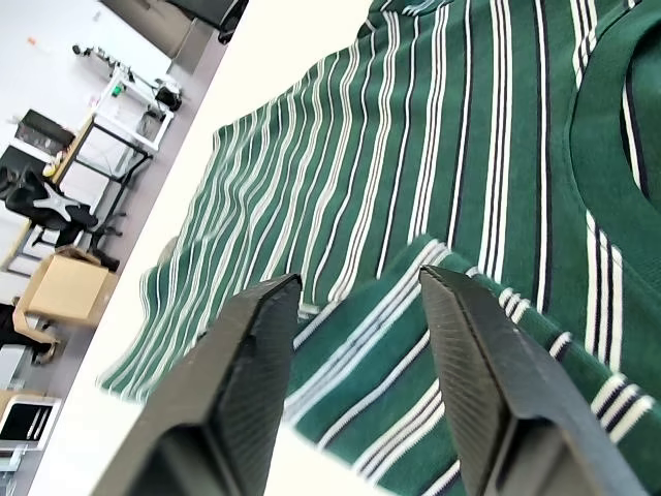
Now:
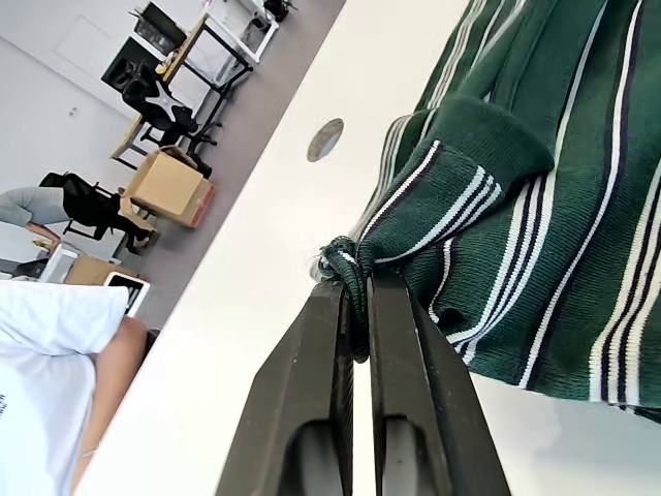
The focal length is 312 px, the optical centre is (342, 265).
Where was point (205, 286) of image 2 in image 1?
[76, 412]
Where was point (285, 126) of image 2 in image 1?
[147, 239]
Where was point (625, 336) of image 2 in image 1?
moved
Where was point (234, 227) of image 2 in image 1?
[103, 344]
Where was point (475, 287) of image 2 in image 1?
moved
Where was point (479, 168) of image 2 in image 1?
moved
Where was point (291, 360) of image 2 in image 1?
on the gripper
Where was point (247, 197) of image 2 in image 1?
[115, 311]
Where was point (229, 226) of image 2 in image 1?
[99, 343]
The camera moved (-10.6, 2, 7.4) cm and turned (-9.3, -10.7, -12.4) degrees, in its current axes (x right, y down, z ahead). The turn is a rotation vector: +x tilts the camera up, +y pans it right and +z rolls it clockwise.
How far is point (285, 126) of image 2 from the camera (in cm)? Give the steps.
Match in image 1: (147, 239)
Lens distortion: small
With the camera's turn undone = (147, 239) rotated by (9.3, 10.7, 12.4) degrees = (229, 158)
Disparity in x = 229 - 285 = -56 px
Pixels from centre = 229 - 342 = -113 px
Depth = (focal length * move right - pixels from centre * move ahead) / disparity = (312 * (-10.6) - (-113) * 7.4) / (-56) = (-3307.2 - (-836.2)) / (-56) = -2471 / (-56) = 44.1 cm
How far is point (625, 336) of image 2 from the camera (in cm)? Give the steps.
Match in image 1: it moved, so can't triangulate
Depth by eye: about 8.2 cm
